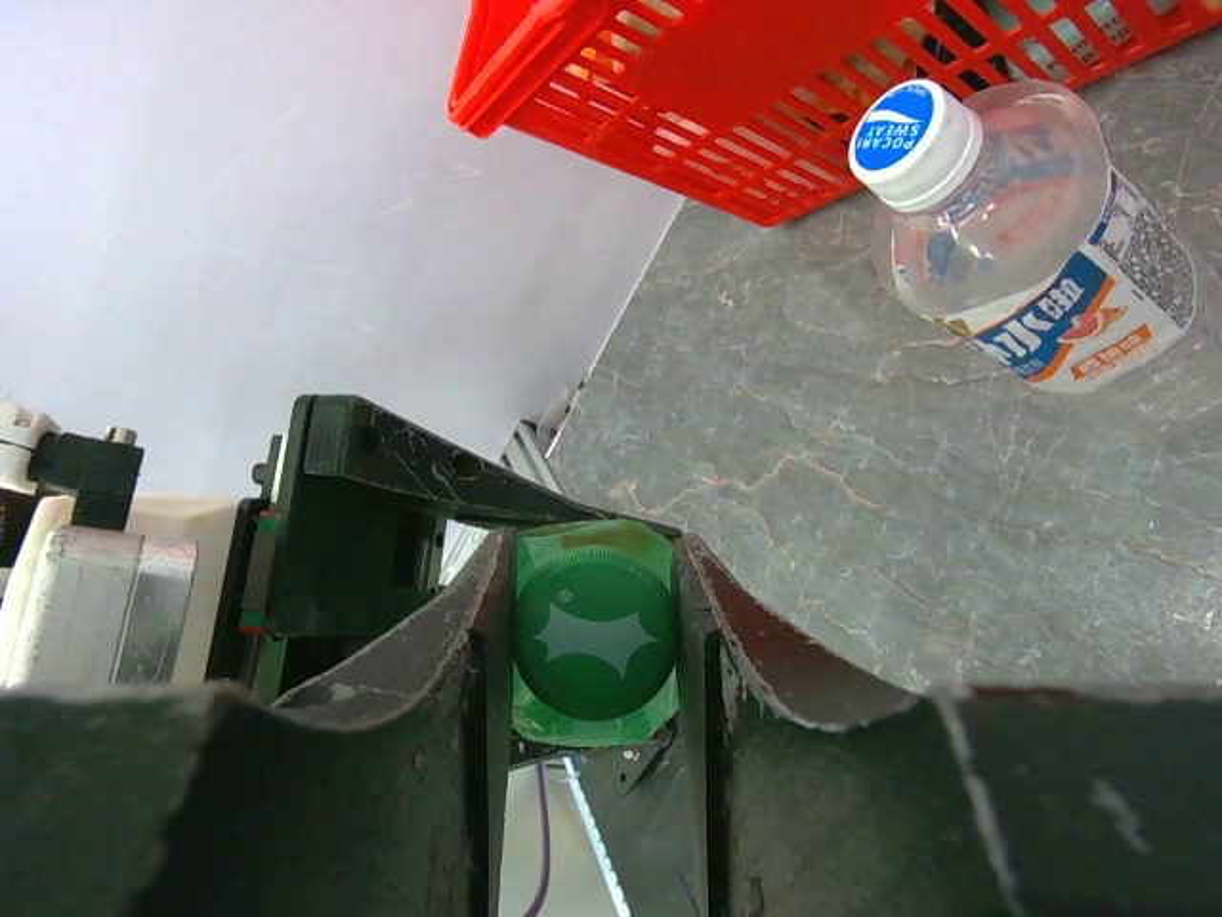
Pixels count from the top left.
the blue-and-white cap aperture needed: 3.4 cm.
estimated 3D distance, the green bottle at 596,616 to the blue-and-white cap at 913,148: 15.3 cm.
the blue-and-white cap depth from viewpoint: 19.6 cm.
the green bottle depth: 12.8 cm.
